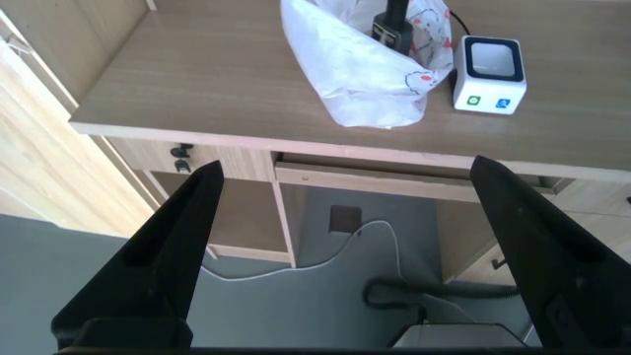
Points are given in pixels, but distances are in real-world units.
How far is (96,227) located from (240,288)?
505 millimetres

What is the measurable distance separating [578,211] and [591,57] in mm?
296

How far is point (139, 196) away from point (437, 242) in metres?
0.951

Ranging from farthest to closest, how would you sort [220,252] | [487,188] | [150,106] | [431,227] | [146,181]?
[431,227] → [220,252] → [146,181] → [150,106] → [487,188]

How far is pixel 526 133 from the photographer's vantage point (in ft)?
1.679

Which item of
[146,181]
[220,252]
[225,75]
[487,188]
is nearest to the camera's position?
[487,188]

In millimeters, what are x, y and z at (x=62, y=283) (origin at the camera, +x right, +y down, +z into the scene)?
(-874, 335, 1114)

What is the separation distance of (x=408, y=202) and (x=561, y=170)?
2.543ft

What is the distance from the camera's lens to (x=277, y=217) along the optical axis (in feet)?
3.528

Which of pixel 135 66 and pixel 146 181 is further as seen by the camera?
pixel 146 181

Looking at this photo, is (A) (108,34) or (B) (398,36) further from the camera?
(A) (108,34)

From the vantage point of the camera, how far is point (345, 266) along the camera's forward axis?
3.637 feet

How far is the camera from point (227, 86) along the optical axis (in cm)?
56.1

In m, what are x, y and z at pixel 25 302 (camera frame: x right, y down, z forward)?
(-0.970, 0.385, 1.080)

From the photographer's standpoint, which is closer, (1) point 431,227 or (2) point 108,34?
(2) point 108,34

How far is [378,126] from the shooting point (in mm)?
498

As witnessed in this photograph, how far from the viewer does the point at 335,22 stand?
0.406 metres

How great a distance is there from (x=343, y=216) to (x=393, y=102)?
2.569ft

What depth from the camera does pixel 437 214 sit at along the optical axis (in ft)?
3.975

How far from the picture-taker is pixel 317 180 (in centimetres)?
61.5

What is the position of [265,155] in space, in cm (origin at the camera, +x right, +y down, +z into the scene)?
(-8.7, -5.1, 55.9)

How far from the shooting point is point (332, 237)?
46.07 inches

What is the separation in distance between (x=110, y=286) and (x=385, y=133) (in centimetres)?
46.7
